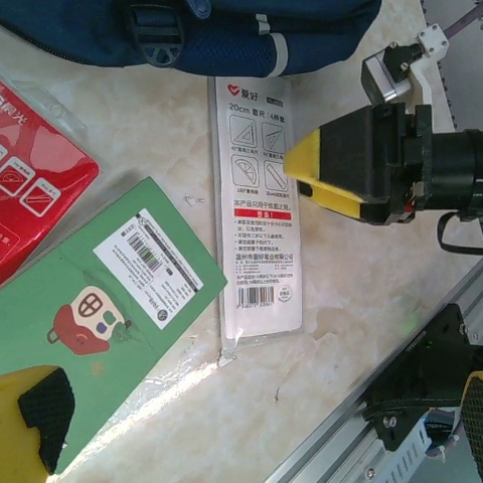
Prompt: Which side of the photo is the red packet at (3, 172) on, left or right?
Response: left

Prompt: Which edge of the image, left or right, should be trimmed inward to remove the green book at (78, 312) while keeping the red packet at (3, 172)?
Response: right

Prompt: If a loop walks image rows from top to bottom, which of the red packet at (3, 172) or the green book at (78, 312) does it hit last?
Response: the green book

